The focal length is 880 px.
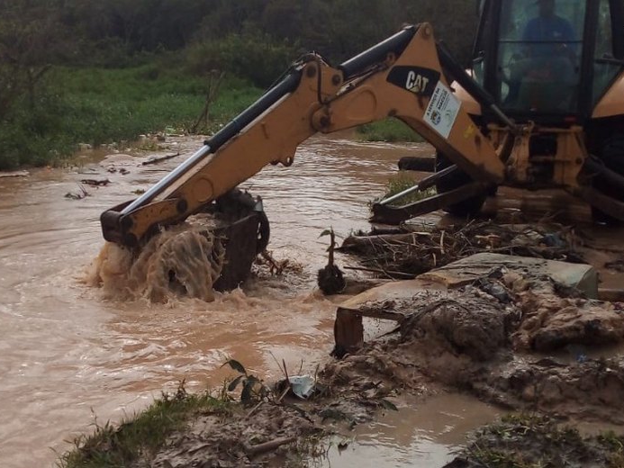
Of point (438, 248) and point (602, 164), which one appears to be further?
point (602, 164)

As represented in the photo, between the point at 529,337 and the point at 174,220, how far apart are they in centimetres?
270

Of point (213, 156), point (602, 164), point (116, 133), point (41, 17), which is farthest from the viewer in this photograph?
point (41, 17)

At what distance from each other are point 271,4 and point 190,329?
33564mm

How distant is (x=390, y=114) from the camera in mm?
6997

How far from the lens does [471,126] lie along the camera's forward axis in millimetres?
7727

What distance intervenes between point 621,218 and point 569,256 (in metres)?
1.47

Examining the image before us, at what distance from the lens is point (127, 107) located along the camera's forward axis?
2324 centimetres

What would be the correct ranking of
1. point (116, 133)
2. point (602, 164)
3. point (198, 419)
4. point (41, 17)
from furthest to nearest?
point (41, 17), point (116, 133), point (602, 164), point (198, 419)

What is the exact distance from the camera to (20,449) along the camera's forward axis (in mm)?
3995

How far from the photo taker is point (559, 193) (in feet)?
36.4

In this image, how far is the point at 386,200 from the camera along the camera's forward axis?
29.5 ft

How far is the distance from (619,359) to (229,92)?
2678 cm

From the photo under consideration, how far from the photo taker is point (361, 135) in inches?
744

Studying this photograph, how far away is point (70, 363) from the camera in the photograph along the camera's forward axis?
202 inches

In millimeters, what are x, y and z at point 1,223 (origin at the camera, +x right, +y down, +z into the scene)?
(-3242, -108, 9136)

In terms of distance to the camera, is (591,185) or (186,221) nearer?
(186,221)

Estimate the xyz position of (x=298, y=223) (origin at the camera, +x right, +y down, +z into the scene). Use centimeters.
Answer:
(-14, -11, 927)

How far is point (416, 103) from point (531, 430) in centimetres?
393

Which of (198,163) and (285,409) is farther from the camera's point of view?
(198,163)

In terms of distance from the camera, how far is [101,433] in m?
3.77

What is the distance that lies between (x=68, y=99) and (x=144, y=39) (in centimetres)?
2482

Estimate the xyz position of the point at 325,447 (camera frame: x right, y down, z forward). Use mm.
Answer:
(56, 884, 3642)
